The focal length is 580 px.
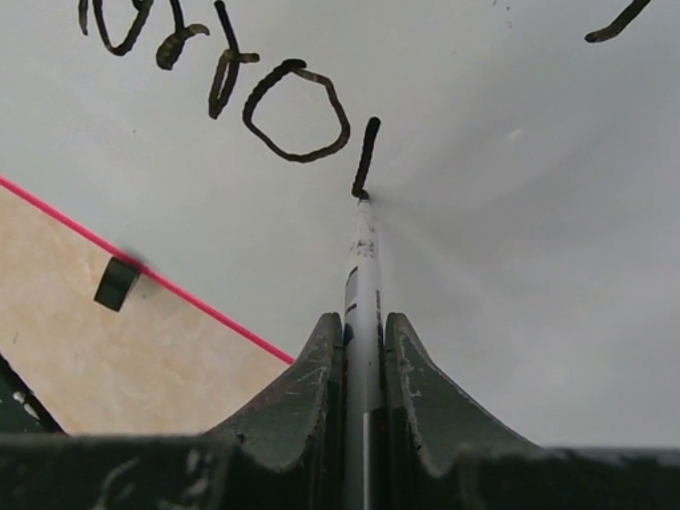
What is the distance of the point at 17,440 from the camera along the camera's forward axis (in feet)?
0.115

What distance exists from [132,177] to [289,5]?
4.36 inches

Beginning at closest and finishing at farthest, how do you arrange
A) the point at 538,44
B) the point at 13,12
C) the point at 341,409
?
1. the point at 341,409
2. the point at 538,44
3. the point at 13,12

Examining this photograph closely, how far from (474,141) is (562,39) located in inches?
1.49

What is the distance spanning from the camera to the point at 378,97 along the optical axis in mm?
163

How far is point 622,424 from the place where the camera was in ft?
0.724

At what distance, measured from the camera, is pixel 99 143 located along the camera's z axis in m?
0.228

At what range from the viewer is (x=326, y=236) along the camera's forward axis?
213 mm

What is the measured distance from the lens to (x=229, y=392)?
0.315 metres

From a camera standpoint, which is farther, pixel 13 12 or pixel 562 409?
pixel 562 409

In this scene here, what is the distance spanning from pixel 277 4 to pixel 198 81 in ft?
0.142

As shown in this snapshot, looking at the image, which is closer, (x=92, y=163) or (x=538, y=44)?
(x=538, y=44)

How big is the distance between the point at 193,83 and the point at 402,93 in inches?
2.81

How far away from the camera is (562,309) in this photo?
0.192 meters

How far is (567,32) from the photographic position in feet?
0.424

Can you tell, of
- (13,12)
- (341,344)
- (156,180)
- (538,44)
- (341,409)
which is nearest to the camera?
(341,409)

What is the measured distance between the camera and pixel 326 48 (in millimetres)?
160

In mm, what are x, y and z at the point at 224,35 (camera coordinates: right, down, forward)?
(-34, -65, 171)

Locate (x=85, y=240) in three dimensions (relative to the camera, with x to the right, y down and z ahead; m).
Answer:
(-0.129, -0.008, 0.304)

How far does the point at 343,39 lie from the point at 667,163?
91 mm

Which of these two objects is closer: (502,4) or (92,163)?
(502,4)

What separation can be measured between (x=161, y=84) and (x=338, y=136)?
64mm

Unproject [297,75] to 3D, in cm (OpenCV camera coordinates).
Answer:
(-1.2, -5.3, 17.0)
